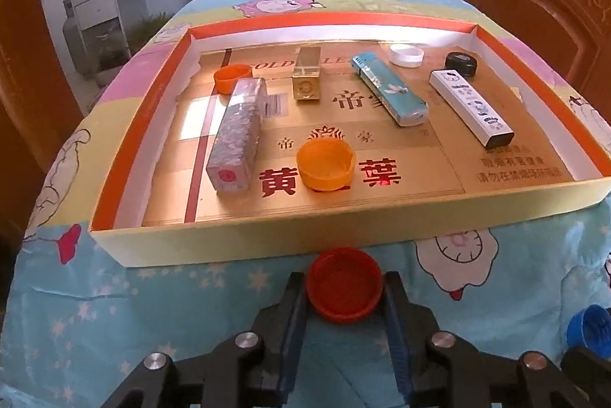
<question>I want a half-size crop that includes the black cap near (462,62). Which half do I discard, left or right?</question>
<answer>left</answer>
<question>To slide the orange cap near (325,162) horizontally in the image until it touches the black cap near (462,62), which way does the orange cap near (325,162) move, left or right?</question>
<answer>right</answer>
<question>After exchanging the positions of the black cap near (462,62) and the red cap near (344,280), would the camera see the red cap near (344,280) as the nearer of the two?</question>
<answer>no</answer>
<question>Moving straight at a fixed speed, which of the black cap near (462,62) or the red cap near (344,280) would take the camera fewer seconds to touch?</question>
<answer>the red cap</answer>
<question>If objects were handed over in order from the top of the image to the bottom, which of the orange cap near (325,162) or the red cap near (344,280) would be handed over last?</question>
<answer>the red cap</answer>
